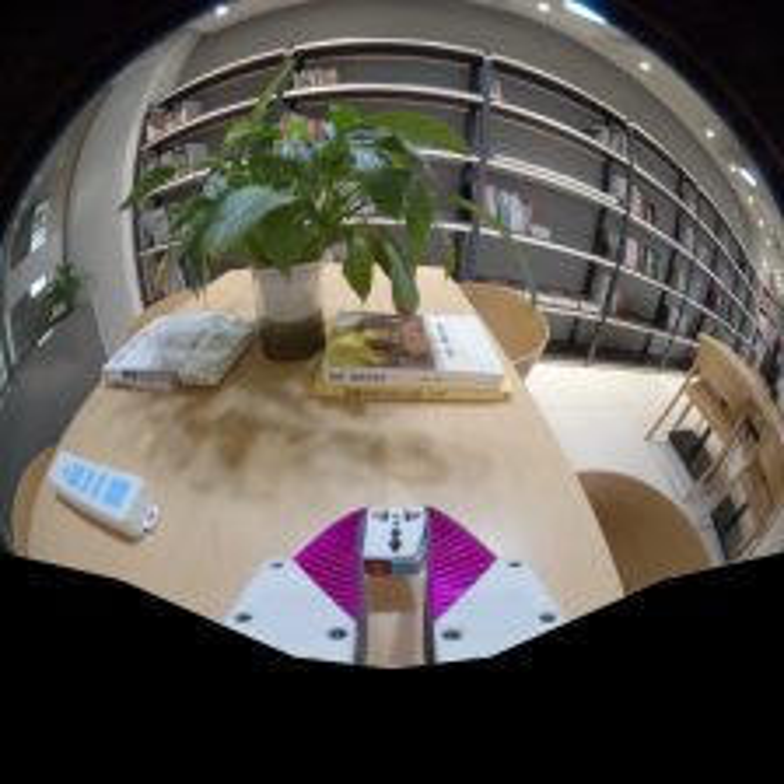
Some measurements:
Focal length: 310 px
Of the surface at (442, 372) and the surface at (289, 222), the surface at (289, 222) is higher.
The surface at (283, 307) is 0.08 m above the work surface.
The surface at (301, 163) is 0.24 m above the work surface.
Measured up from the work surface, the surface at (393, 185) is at 0.23 m.
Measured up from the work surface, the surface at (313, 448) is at 0.00 m.
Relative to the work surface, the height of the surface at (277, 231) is 0.19 m.
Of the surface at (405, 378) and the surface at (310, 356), the surface at (405, 378) is higher.
